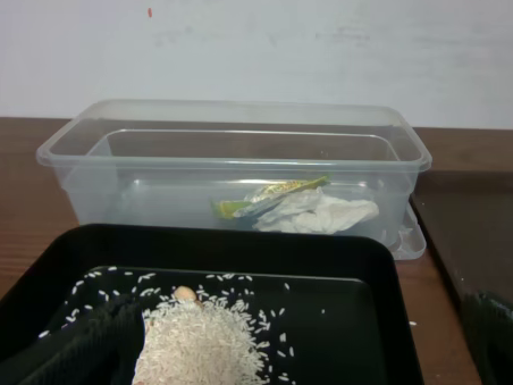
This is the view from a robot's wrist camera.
From the viewpoint of this photo, the black tray at (351, 341) is 27 cm away.
To line the gripper up with the black tray at (351, 341), it should move 4 cm right and 15 cm down.
